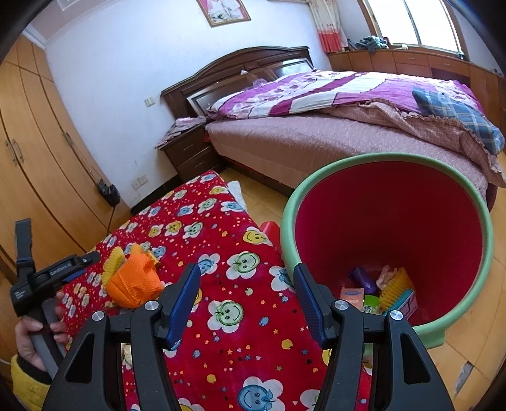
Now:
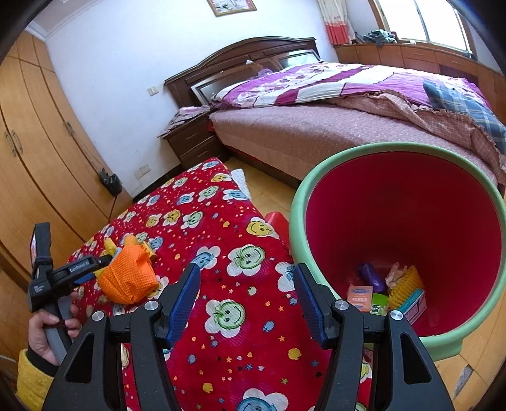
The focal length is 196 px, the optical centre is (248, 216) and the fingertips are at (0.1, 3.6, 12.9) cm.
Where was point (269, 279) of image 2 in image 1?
[263, 281]
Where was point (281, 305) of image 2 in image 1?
[275, 302]
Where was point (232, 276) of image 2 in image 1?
[231, 279]
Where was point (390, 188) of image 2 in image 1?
[377, 195]
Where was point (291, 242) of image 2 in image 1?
[282, 249]
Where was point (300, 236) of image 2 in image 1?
[290, 243]
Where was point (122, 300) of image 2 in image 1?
[129, 304]
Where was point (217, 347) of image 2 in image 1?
[219, 342]
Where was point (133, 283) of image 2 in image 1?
[140, 288]
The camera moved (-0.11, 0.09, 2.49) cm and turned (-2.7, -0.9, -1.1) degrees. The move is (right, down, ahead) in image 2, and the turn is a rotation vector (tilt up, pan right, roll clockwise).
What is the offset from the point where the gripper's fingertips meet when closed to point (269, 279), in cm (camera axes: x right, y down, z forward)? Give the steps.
In image 1: (263, 281)
Lens distortion: small
Corrected for the turn = (263, 281) rotated by (2.7, 0.9, 1.1) degrees = (265, 271)
Shift in y = 271 - 279 = -8 px, too small to triangulate
Depth: about 15.7 cm
Right of the camera: about 1.7 cm
Down from the camera: about 5.3 cm
Offset = (right, down, depth) - fingertips = (1.7, 5.3, 15.7) - (0.1, 3.6, 12.9) = (1.6, 1.7, 2.8) cm
Would closing now pinch that exact spot? no
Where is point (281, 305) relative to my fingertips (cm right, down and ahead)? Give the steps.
In image 1: (275, 302)
Lens distortion: small
Corrected for the turn = (275, 302) rotated by (2.7, 0.9, 1.1) degrees = (276, 292)
Shift in y = 292 - 305 = -13 px
Pixels from centre = 292 - 216 = 76 px
Depth = (focal length * move down - pixels from centre * move ahead) / shift = (196 * 0.09 - 76 * 2.49) / (-13) = (17.64 - 189.24) / (-13) = -171.6 / (-13) = 13.2 cm
Right of the camera: about 2.4 cm
Down from the camera: about 6.5 cm
Offset = (right, down, depth) - fingertips = (2.4, 6.5, 13.2) - (0.1, 3.6, 12.9) = (2.3, 2.9, 0.3) cm
Would closing now pinch that exact spot? no
